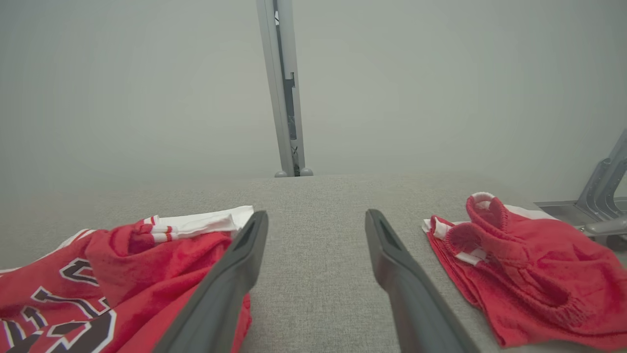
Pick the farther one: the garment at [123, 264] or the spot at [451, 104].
the spot at [451, 104]

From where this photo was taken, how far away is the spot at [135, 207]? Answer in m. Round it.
0.35 m

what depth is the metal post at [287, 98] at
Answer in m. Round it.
0.63 m

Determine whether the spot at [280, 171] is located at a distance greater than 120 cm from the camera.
no

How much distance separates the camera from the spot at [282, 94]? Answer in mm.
624 mm

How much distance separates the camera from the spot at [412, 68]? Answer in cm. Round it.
59 cm

